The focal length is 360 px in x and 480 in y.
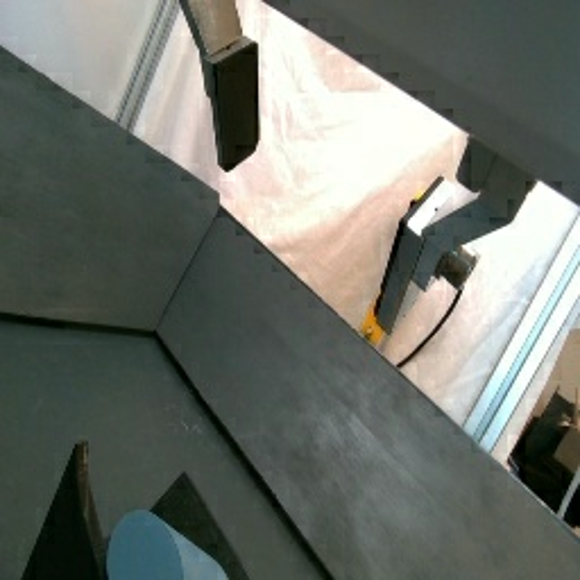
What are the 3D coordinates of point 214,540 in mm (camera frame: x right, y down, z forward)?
(-48, 131, 248)

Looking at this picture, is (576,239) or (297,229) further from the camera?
(297,229)

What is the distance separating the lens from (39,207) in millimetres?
367

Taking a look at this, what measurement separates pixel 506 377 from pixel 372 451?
0.207m

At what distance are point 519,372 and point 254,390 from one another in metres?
0.339

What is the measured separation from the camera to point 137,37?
873 mm

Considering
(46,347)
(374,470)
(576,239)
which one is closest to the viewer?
(46,347)

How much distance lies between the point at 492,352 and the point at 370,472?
0.782 feet

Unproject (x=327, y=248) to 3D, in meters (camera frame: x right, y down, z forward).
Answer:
(0.078, -0.059, 0.624)

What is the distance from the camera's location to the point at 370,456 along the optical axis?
1.289 ft

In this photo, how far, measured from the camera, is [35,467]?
0.247 metres

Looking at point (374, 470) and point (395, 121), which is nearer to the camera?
point (374, 470)

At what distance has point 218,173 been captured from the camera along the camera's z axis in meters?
0.771

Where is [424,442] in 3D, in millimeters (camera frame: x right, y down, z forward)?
(162, 129, 403)

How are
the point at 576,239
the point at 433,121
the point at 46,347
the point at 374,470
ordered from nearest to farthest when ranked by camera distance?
the point at 46,347 < the point at 374,470 < the point at 576,239 < the point at 433,121

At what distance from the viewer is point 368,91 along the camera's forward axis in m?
0.647

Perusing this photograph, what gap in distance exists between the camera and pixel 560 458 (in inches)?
121.92

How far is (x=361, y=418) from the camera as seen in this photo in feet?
1.370

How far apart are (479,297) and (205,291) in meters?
0.399

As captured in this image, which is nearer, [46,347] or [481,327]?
[46,347]

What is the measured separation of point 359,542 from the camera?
346mm

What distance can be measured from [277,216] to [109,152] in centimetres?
31.5

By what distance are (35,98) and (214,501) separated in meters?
0.365
